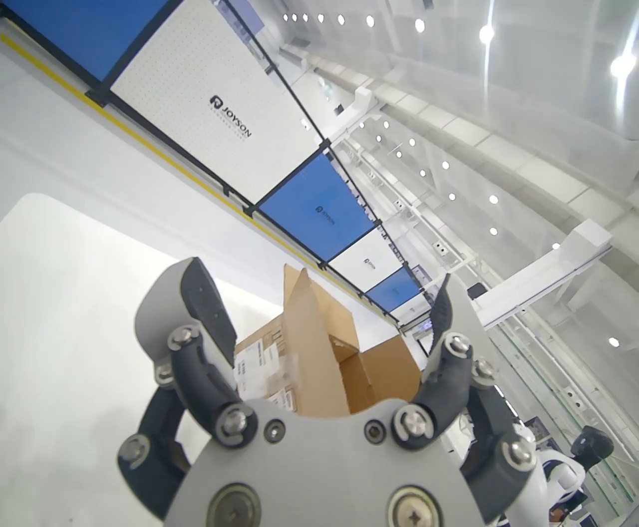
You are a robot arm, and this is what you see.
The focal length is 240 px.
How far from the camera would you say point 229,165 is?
Point 229,165 sits about 224.1 cm away.
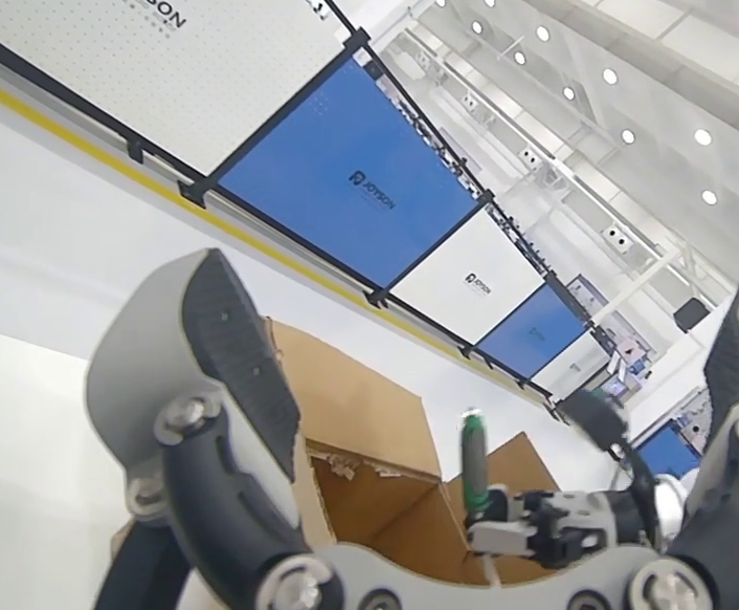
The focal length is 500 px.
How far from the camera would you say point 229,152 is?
Point 229,152 sits about 255.9 cm away.
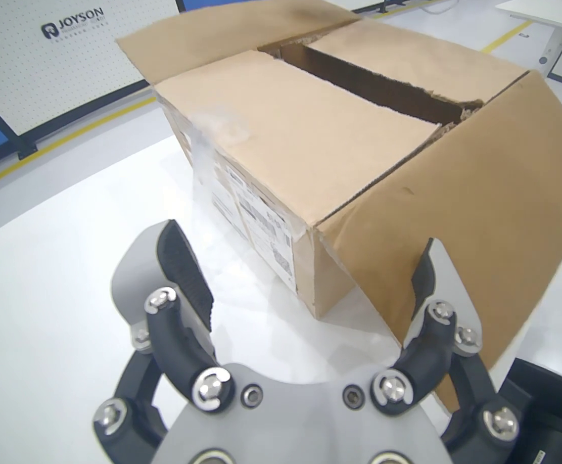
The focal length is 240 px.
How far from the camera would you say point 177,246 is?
Point 177,246 sits about 10.3 cm away.
